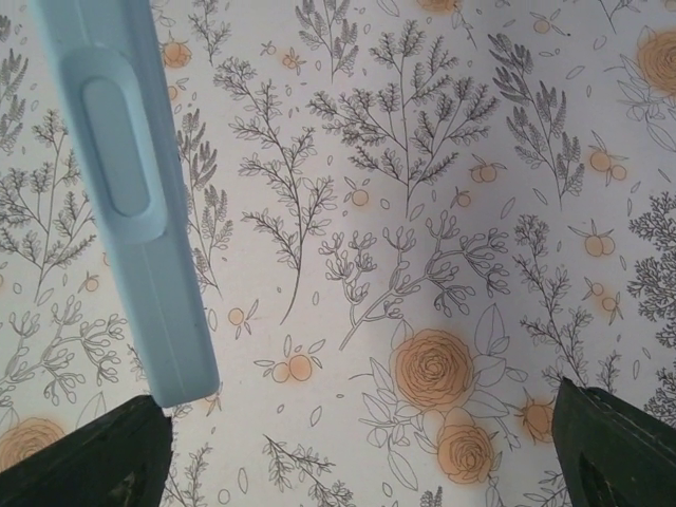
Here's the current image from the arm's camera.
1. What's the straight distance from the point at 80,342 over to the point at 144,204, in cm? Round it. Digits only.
21
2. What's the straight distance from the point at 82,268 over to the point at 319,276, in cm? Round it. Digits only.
13
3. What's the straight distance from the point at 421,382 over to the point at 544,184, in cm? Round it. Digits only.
12
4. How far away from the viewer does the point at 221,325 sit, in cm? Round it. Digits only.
24
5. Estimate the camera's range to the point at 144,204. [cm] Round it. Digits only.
7
